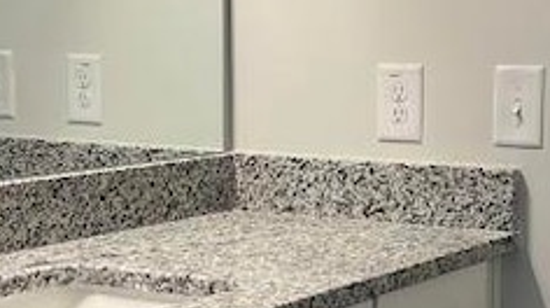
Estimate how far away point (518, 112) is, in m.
2.402
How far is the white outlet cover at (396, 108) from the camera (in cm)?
250.0
